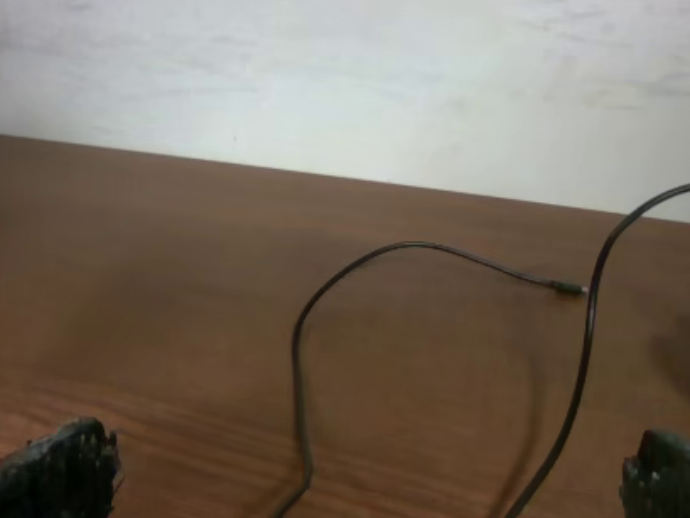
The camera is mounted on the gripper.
The depth of the spot at pixel <296, 358> is 37.7 cm.
Looking through the camera, the spot at pixel <208, 498> is about 28.5 cm away.
Measured from the camera, the spot at pixel <549, 306> is 43.3 cm away.
